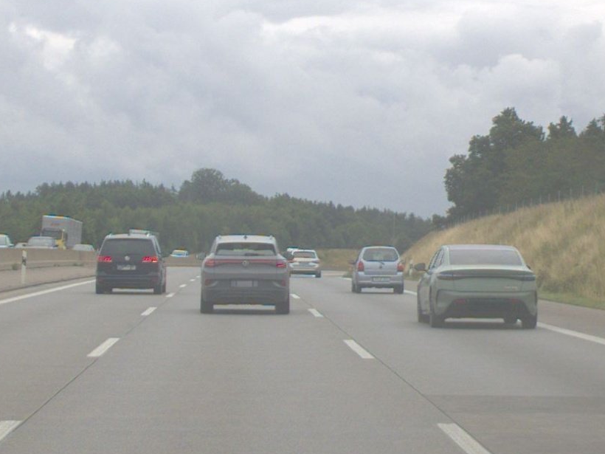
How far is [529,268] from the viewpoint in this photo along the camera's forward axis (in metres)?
42.4

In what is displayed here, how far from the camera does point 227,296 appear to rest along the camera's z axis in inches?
1957

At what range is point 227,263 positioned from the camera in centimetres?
4977

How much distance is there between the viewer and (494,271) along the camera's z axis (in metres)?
42.3

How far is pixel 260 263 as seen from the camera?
49.5m
